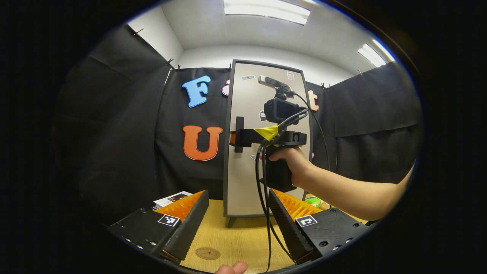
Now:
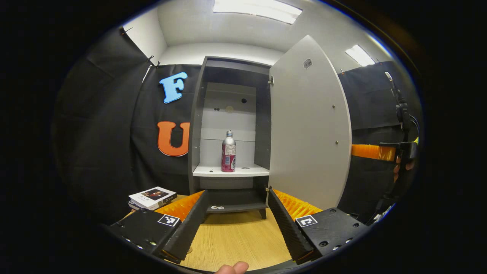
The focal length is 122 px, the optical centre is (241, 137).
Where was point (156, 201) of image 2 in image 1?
hidden
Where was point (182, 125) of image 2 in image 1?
[208, 129]
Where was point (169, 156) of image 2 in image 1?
[196, 160]
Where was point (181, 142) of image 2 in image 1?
[208, 146]
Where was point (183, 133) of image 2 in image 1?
[210, 138]
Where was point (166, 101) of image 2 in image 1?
[190, 105]
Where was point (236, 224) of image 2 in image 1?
[265, 229]
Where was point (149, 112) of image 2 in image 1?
[173, 116]
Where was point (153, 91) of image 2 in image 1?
[176, 95]
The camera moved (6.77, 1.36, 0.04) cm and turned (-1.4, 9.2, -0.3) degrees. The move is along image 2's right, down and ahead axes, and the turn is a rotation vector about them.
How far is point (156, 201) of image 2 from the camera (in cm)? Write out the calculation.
Same point in image 1: hidden, so can't triangulate
Estimated depth: about 40.8 cm
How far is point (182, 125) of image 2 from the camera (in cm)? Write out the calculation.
Same point in image 1: (208, 129)
Lens distortion: too large to triangulate
Estimated depth: about 83.3 cm
